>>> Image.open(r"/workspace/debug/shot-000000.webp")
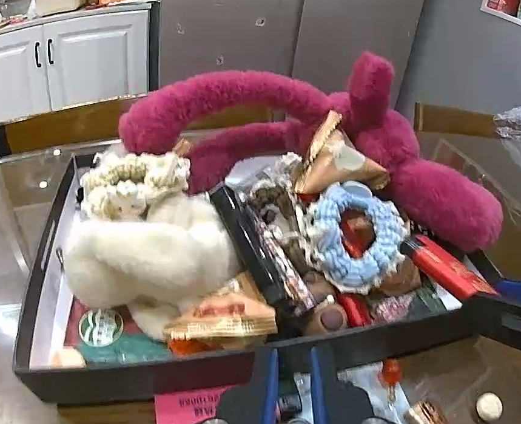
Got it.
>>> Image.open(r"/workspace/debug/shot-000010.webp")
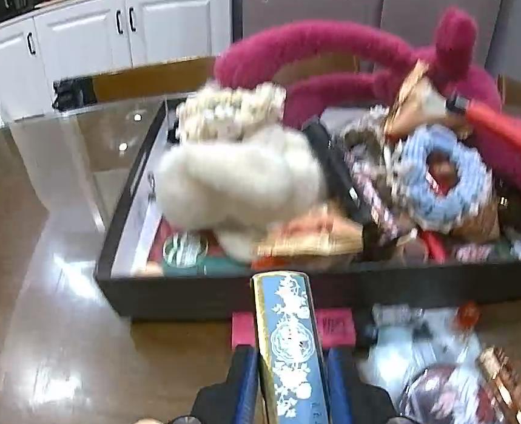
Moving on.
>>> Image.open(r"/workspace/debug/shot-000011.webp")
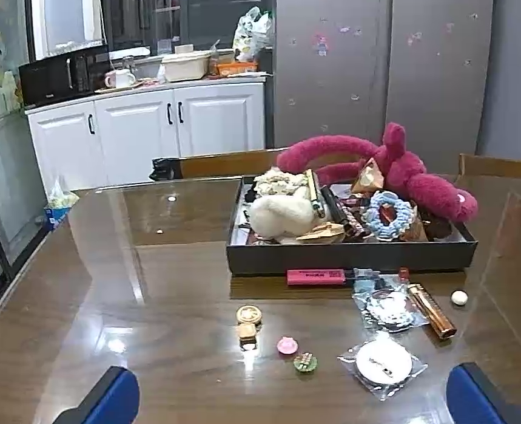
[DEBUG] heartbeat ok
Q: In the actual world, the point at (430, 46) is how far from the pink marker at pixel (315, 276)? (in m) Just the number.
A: 1.292
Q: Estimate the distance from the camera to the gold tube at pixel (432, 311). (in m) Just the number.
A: 0.351
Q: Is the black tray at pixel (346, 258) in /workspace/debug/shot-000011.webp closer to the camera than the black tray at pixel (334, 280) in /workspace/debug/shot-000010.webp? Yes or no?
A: no
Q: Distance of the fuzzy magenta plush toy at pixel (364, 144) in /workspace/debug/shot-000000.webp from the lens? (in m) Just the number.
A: 0.238
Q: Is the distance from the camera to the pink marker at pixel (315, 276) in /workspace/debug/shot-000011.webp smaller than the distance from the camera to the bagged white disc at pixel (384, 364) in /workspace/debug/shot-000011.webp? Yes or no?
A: no
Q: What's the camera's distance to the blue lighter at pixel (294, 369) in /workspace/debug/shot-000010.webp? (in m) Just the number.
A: 0.113
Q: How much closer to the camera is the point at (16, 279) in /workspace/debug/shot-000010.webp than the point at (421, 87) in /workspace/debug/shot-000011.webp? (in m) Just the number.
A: 1.131
